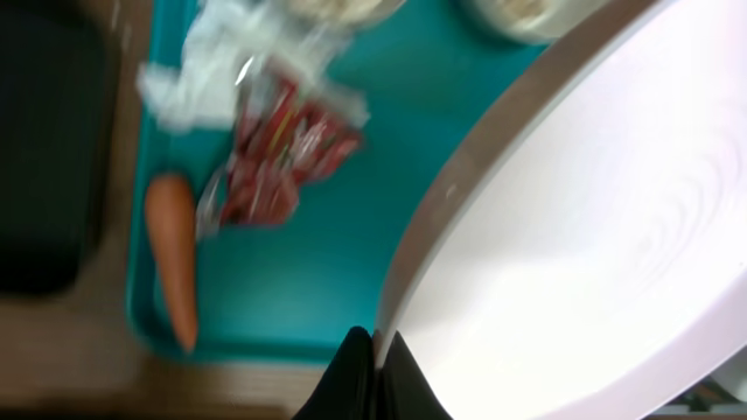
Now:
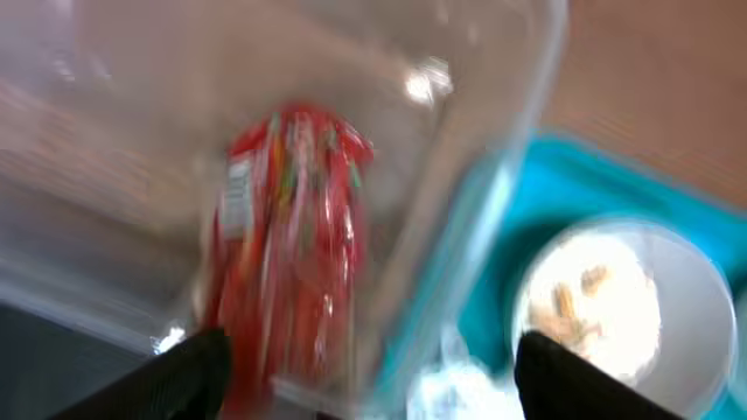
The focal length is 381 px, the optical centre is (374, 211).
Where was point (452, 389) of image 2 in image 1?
[220, 24]
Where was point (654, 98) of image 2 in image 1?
out of view
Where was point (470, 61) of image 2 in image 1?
out of view
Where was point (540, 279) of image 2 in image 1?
out of view
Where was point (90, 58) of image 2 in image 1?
out of view
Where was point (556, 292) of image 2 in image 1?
out of view
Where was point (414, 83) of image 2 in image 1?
out of view
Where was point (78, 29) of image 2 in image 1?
out of view
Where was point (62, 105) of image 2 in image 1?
out of view
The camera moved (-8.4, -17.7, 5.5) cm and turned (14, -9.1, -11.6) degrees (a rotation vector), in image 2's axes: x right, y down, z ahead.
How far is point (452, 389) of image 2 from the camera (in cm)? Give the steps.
Match in image 1: (220, 24)
Lens distortion: small
Corrected for the turn = (220, 24) rotated by (-14, 9.1, 11.6) degrees = (323, 116)
Disparity in y = 116 - 389 = -273 px
Pixels from centre = 116 - 211 = -95 px
Depth = (focal length * move down - pixels from centre * move ahead) / disparity = (381 * (-17.7) - (-95) * 5.5) / (-273) = (-6743.7 - (-522.5)) / (-273) = -6221.2 / (-273) = 22.8 cm
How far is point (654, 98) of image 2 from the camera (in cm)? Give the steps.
Match in image 1: out of view, so can't triangulate
Depth by eye: about 24.6 cm
